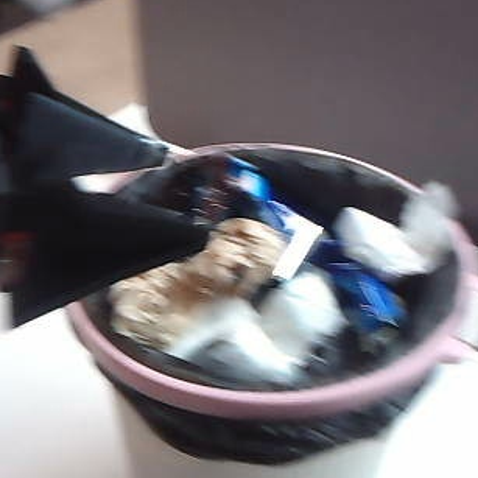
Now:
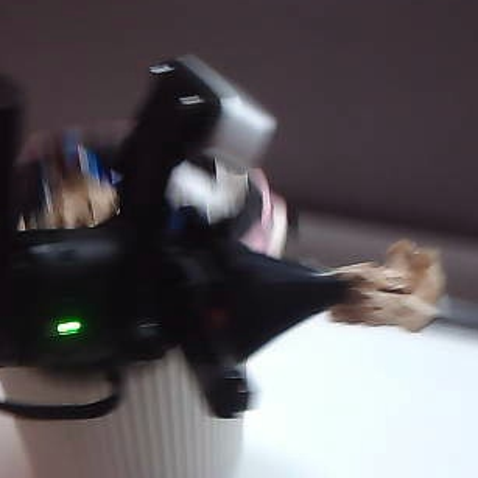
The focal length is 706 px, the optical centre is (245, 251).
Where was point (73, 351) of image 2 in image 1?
moved
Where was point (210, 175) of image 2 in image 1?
[396, 222]
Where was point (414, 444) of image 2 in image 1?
out of view
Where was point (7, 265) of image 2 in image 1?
moved
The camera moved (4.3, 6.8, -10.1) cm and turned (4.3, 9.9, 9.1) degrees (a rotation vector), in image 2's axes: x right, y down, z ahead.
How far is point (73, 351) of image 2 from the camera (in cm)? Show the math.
Same point in image 1: it moved, so can't triangulate
Estimated depth ≈ 28.3 cm
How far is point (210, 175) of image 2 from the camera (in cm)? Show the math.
Same point in image 1: (396, 222)
Lens distortion: small
Without the rotation = (396, 222) rotated by (-4.3, -9.9, -9.1) degrees = (270, 262)
Shift in y = 262 - 175 = 87 px
Pixels from centre = 262 - 251 = 11 px
Depth = (focal length · move down - pixels from centre · move ahead) / shift = (706 · 6.8 - 11 · (-10.1)) / 87 = (4800.8 - (-111.1)) / 87 = 4911.9 / 87 = 56.5 cm
